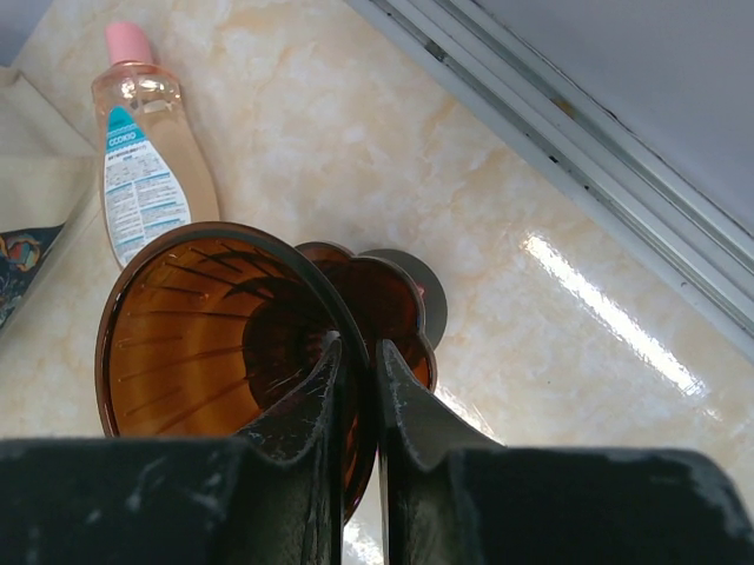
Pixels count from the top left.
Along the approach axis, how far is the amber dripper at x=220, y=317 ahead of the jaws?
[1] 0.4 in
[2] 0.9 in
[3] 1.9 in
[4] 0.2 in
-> 2
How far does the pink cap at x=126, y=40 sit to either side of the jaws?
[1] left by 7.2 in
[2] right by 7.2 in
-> 1
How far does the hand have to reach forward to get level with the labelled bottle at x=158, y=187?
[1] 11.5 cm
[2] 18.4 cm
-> 2
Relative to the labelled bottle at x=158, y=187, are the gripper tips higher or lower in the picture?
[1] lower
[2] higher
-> 1
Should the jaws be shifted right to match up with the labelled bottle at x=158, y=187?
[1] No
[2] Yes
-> 1
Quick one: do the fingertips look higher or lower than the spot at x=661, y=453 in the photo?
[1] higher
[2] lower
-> 1
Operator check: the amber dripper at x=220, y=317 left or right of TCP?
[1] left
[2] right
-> 1
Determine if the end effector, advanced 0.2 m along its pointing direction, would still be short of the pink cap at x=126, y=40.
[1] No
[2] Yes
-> 2
